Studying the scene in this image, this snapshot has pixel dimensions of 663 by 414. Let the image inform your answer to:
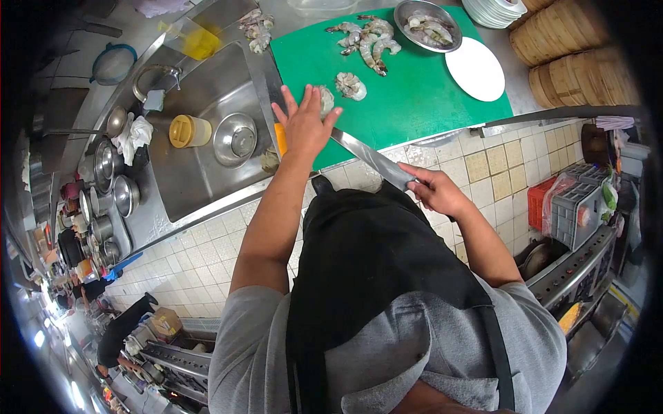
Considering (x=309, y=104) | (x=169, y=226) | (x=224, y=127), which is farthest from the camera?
(x=224, y=127)

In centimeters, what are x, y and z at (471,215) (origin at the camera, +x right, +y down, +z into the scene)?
(25.8, 1.3, 33.1)

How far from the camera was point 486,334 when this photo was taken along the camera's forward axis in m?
0.129

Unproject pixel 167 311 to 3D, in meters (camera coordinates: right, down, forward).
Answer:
(-1.903, 1.205, 1.682)

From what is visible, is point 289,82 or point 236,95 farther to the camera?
point 236,95

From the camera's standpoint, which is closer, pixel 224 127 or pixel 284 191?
pixel 284 191

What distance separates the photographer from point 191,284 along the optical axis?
172.0 cm

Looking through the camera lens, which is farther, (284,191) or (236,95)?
(236,95)

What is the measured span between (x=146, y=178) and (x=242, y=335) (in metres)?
0.766

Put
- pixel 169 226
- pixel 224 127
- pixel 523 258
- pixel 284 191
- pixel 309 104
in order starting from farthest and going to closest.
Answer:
pixel 523 258 → pixel 224 127 → pixel 169 226 → pixel 309 104 → pixel 284 191

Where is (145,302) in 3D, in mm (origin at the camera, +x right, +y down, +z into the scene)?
(-2774, 1420, 2001)

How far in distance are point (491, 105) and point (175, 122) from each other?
1112mm

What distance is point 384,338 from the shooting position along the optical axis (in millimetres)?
156

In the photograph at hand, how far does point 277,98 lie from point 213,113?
1.841 ft

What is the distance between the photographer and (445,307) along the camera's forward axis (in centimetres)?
17.1

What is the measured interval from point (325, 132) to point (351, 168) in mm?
920

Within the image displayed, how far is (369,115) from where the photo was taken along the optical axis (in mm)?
447

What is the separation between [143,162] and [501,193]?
211.1cm

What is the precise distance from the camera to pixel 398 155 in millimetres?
1268

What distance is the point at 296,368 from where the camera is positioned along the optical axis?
14.4 centimetres

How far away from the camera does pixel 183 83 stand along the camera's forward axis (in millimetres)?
682

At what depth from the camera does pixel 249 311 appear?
0.737 feet

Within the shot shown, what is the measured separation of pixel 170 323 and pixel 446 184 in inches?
112.89
